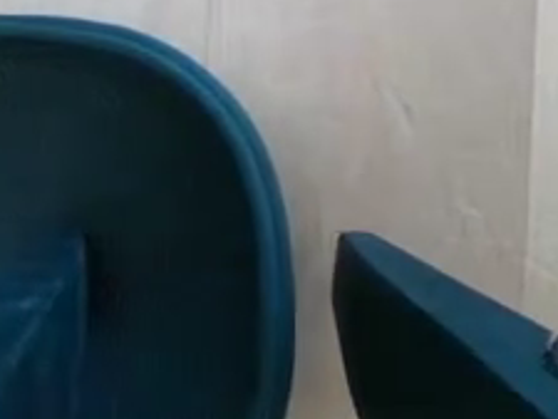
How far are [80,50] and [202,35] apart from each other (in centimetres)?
1.8

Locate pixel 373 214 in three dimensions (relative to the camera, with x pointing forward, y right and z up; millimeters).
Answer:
(116, 12, 0)

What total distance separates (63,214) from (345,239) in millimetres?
41

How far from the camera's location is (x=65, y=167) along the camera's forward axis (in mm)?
116

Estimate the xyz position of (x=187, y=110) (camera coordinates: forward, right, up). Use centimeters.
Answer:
(11.6, -1.4, 1.4)

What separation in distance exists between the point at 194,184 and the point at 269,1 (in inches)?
1.14

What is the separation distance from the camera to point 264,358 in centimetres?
11.4

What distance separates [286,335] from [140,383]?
0.022m

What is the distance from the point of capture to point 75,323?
0.096 metres

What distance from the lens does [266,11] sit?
0.116m

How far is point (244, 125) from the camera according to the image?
0.114 m

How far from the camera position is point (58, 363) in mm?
85

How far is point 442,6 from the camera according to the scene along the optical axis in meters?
0.116

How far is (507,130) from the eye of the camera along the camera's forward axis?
0.378 feet

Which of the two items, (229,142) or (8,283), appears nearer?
(8,283)

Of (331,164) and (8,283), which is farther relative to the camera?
(331,164)

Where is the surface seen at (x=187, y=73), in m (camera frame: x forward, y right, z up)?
(0.115, -0.013, 0.020)

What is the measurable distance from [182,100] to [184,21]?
1.2 cm

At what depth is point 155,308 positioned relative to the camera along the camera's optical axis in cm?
11.6

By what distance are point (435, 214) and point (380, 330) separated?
0.028 meters
